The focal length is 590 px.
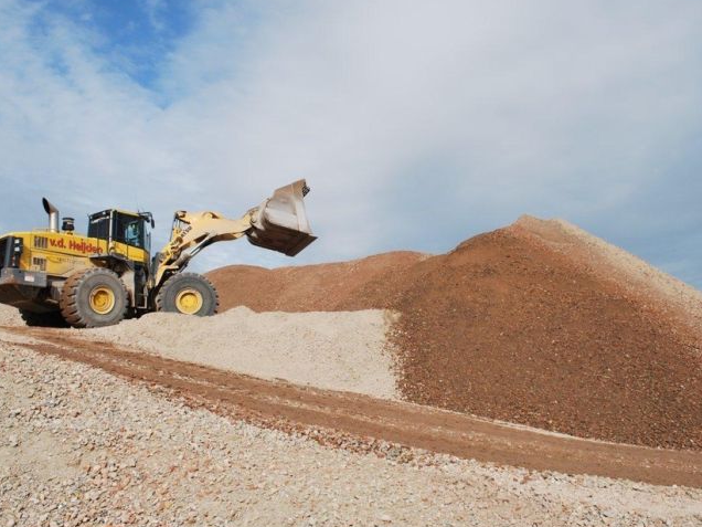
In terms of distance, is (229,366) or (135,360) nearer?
(135,360)

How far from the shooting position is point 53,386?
265 inches

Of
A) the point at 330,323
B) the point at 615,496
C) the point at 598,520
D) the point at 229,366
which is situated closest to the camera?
the point at 598,520

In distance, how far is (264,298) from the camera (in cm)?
2522

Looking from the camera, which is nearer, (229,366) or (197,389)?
(197,389)

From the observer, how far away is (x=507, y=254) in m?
19.0

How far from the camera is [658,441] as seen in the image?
11768mm

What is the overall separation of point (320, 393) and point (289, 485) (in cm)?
555

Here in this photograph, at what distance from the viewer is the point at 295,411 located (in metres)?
8.99

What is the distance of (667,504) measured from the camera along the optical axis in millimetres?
7113

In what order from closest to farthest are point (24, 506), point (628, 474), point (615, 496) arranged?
point (24, 506), point (615, 496), point (628, 474)

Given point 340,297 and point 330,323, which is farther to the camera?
point 340,297

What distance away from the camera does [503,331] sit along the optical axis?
15.3 m

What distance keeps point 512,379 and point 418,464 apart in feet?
23.5

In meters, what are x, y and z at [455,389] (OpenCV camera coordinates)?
(2.37, 2.87, 13.49)

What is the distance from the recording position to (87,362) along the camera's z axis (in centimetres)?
930

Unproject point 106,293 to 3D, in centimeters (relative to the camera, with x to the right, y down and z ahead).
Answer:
(-575, 70, 1388)

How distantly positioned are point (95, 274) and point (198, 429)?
8.30 metres

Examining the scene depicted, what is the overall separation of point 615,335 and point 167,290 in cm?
1130

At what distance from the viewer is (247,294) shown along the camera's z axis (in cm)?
2612

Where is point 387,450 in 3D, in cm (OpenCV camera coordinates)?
(46, 234, 741)

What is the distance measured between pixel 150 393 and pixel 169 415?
0.87m

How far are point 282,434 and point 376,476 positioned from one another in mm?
1409
